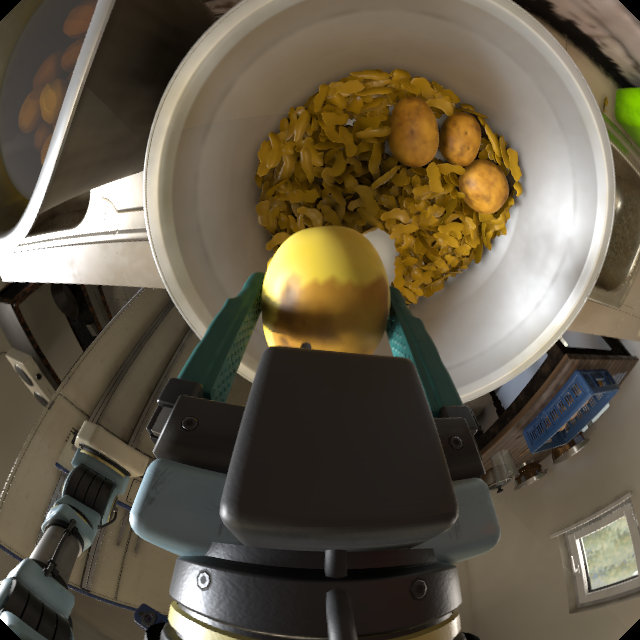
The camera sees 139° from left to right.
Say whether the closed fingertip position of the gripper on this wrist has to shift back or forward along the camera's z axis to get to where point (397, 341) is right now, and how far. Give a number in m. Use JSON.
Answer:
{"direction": "back", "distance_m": 0.043}

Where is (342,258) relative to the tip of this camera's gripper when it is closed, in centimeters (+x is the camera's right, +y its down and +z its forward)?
(0.7, -0.8, -5.5)

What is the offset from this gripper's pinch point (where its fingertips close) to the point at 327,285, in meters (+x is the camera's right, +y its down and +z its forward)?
(0.000, 0.004, -0.054)

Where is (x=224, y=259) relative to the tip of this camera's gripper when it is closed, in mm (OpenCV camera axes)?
(-103, -44, 90)

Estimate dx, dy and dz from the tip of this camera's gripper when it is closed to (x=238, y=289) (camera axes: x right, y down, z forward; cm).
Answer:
(-9.2, -1.4, 10.9)

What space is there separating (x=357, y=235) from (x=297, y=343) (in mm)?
60

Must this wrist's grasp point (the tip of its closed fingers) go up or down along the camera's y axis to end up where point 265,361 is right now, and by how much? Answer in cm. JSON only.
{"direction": "down", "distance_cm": 2.6}

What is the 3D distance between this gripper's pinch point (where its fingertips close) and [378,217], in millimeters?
186

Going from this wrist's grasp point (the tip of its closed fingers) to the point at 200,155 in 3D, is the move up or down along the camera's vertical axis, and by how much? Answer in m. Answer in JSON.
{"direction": "up", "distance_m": 0.120}

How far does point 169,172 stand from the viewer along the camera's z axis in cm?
15.5

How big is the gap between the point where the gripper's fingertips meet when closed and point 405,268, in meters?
0.226

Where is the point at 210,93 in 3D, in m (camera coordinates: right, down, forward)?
(-0.081, -0.168, 0.133)

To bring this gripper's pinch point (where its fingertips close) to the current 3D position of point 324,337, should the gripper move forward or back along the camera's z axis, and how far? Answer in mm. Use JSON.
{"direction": "back", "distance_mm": 43}

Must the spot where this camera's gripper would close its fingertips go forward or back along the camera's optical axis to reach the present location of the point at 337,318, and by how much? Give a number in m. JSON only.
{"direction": "back", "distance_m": 0.048}

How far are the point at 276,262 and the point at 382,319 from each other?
0.195 feet

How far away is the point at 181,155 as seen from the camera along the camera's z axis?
0.156 m

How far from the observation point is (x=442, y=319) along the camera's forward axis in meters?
0.357

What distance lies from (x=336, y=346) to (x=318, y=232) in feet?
0.182

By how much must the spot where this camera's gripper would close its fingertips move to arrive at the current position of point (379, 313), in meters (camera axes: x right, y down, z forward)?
(0.026, 0.016, -0.041)

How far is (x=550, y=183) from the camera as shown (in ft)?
0.623
